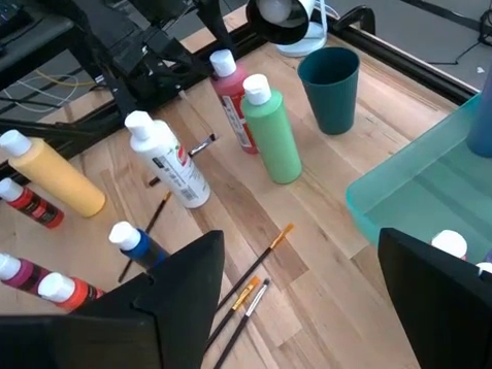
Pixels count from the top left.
Jaw opening for the dark green cup at (327, 70) in inches? Number only.
Answer:
2.6
How long is the dark green cup at (327, 70) in actual size in inches? Number only.
Answer:
4.8
What's the distance from my viewpoint to the tray at (437, 189) in inches? Number only.
Answer:
16.4
